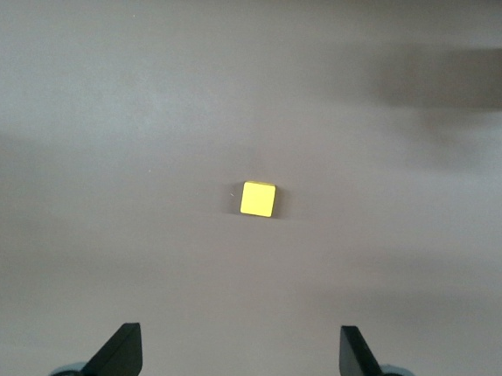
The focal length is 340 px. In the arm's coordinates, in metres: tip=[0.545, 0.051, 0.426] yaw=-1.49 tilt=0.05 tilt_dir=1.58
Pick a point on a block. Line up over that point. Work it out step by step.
Block: at (257, 199)
Spot straight below the gripper: (271, 217)
Offset right in the picture ≈ -0.019 m
Offset up in the picture ≈ 0.036 m
Picture right, in the arm's axes = (cos(yaw), sin(yaw)) = (cos(-1.49), sin(-1.49)) = (0.081, -0.997)
Picture up, in the arm's axes = (-sin(yaw), cos(yaw)) = (0.997, 0.081)
Move = offset right × picture right + offset up × picture up = -0.019 × (0.081, -0.997) + 0.036 × (0.997, 0.081) = (0.034, 0.022) m
Goal = tip + move = (0.545, 0.051) + (0.034, 0.022) = (0.579, 0.073) m
Distance to move = √(0.034² + 0.022²) = 0.040 m
Lined up before moving (within 0.02 m)? 0.040 ≥ 0.02, so no
